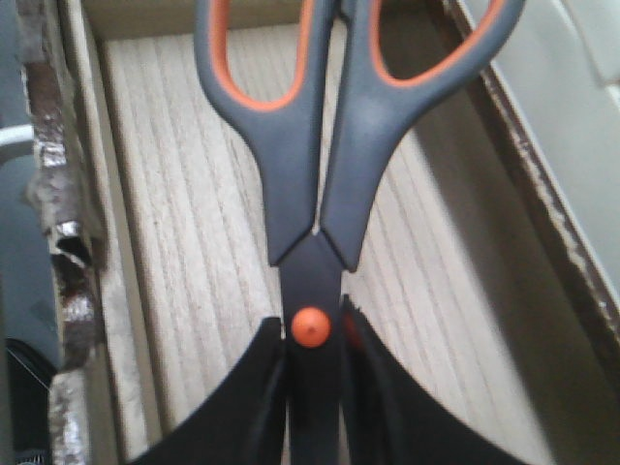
Operator: i need the depth for the spot at pixel (180, 426)
(a) 114 mm
(b) 71 mm
Robot: (b)
Operator: Estimate how far from the lens the spot at pixel (257, 250) is.
(a) 802 mm
(b) 118 mm
(c) 223 mm
(d) 423 mm
Robot: (c)
Operator: Of the spot at pixel (98, 418) and the spot at pixel (40, 77), which is a longer way from the camera?
(a) the spot at pixel (98, 418)
(b) the spot at pixel (40, 77)
Robot: (b)
Operator: How far is it from the spot at pixel (180, 426) over to the spot at pixel (40, 77)?
(a) 285 mm
(b) 136 mm
Robot: (b)
Operator: Checking: how far is the spot at pixel (417, 35) from my camera right now?
(a) 608 mm
(b) 284 mm
Robot: (b)
